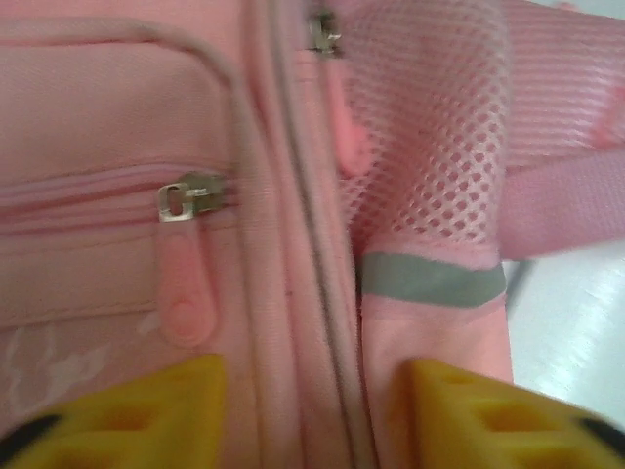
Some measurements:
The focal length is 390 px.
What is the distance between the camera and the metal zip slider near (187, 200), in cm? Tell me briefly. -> Roughly 9.4 centimeters from the viewpoint.
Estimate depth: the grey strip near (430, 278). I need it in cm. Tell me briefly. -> It's 8.8 centimeters away.
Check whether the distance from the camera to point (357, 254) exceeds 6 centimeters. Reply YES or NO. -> YES
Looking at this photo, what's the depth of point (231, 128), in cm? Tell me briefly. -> It's roughly 9.8 centimeters from the lens.
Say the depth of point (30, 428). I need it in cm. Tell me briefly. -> It's about 6.0 centimeters away.
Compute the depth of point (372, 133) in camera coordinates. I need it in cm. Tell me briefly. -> Roughly 10.2 centimeters.
